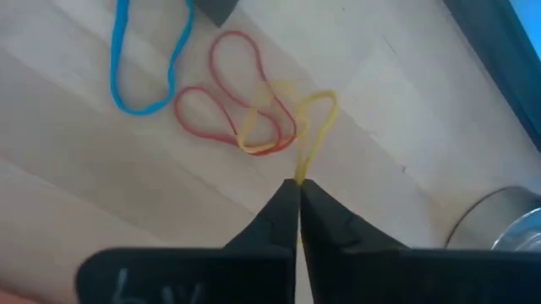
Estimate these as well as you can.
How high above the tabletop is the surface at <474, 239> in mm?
15 millimetres.
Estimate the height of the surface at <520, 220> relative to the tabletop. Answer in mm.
27 millimetres.
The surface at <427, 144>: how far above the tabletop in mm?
0 millimetres.
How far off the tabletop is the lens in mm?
164 millimetres.
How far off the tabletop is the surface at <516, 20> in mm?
19 millimetres.
